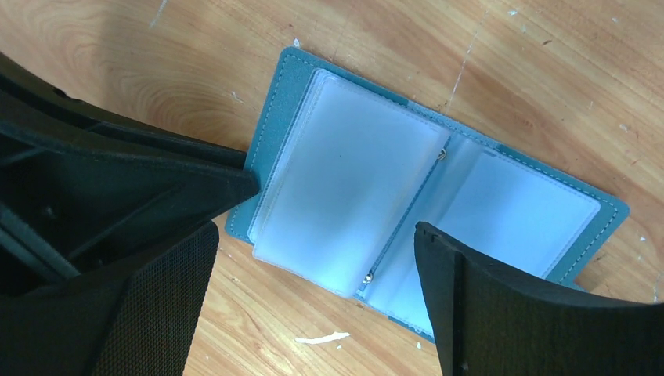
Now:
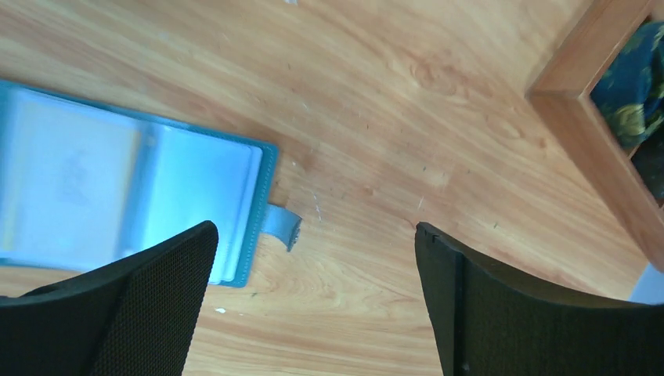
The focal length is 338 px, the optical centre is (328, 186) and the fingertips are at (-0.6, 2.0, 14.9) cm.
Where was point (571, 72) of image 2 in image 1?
out of view
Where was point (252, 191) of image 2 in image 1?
[559, 259]
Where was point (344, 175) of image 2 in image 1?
out of view
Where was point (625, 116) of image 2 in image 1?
out of view
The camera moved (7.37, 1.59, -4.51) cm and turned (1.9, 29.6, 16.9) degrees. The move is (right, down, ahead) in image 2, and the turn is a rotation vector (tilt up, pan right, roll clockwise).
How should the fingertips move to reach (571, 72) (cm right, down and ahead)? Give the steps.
Same point in image 1: out of view, so can't triangulate
Estimated depth: about 26.8 cm
Right of the camera: about 19.6 cm
Down from the camera: about -9.1 cm
From the fingertips = (right, down, depth) - fingertips = (19.6, -9.1, 26.8) - (-0.6, 2.0, 14.9) = (20.2, -11.1, 11.9) cm
If I closed now, would that point be between the fingertips? no
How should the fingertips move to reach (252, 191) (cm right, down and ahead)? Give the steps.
Same point in image 1: (559, 259)
Lens distortion: small
Corrected for the turn = (559, 259) rotated by (-1.9, -29.6, -16.9) degrees = (369, 222)
Parallax in x = 369 - 252 = 117 px
Pixels from centre = 369 - 328 = 41 px
Depth = (focal length * move right - pixels from centre * move ahead) / parallax = (338 * 7.37 - 41 * (-4.51)) / 117 = (2491.06 - (-184.91)) / 117 = 2675.97 / 117 = 22.9 cm
Right of the camera = (x - centre x) * depth / focal length = (252 - 328) * 22.9 / 338 = -5.1 cm
Down from the camera = (y - centre y) * depth / focal length = (191 - 186) * 22.9 / 338 = 0.3 cm
From the fingertips = (right, down, depth) - fingertips = (-5.1, 0.3, 22.9) - (-0.6, 2.0, 14.9) = (-4.5, -1.7, 8.0) cm
If I closed now, would that point be between the fingertips? no
